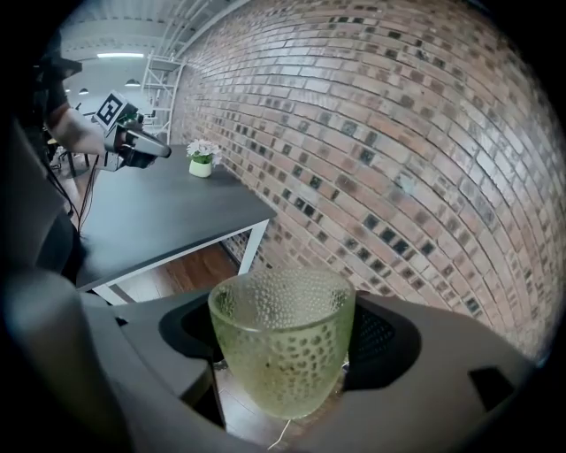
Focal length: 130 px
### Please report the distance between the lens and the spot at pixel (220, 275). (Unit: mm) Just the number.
1053

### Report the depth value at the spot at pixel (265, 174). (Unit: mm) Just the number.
665

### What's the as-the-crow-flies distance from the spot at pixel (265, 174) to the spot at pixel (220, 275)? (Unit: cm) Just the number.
92.5

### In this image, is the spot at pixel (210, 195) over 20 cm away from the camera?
Yes

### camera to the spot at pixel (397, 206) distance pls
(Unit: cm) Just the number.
36.0

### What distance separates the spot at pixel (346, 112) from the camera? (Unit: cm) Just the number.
36.3

